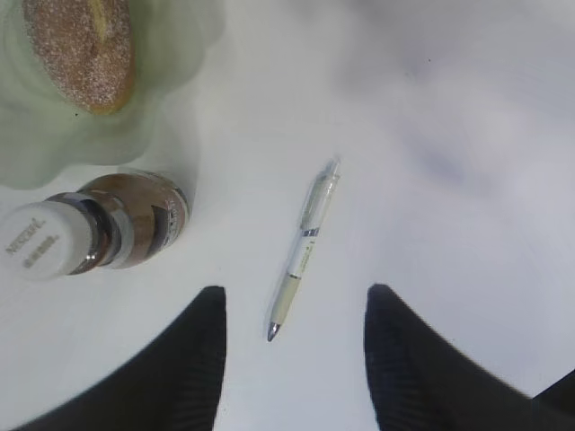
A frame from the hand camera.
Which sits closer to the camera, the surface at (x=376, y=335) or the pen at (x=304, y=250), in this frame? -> the surface at (x=376, y=335)
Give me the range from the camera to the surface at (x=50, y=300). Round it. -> 0.34 m
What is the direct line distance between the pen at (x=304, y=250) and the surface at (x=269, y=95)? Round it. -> 0.12 m
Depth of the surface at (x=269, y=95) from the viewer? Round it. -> 0.34 m
